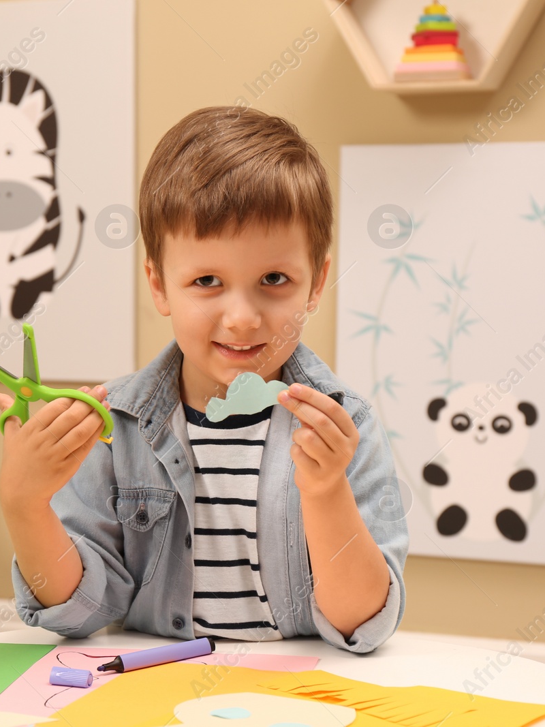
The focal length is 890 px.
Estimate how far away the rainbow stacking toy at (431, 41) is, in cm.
171.8
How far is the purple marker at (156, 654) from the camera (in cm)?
76.9
